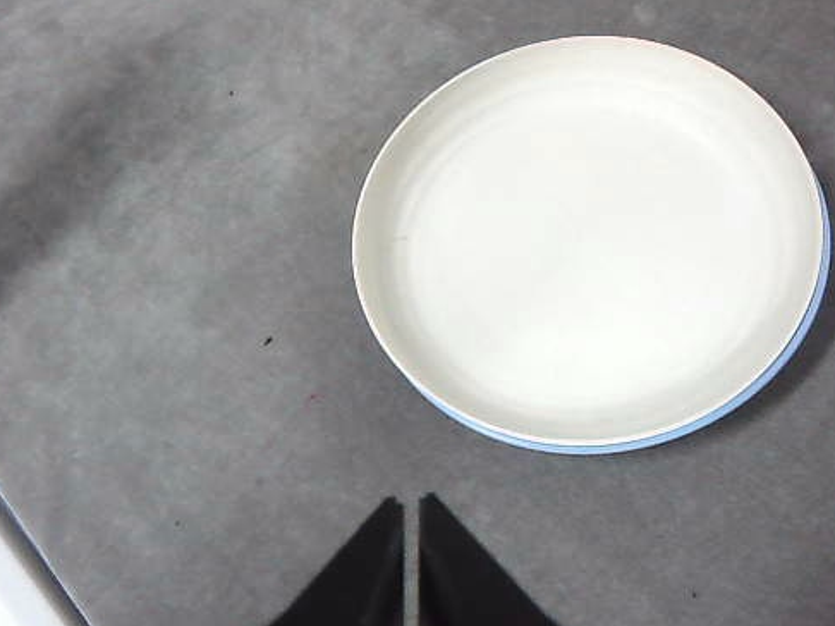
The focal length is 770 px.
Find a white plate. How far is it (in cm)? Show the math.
Pixel: (590, 236)
Endpoints: (353, 245), (830, 245)
Apparent size = 830 - 353 = 477 px
Actual size ≈ 20.6 cm
Depth = focal length * actual size / apparent size = 770 * 20.6 / 477 = 33.3 cm
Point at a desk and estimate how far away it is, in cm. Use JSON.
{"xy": [121, 272], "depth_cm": 44.9}
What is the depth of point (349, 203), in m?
0.426
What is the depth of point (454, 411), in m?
0.329
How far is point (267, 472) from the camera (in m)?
0.371
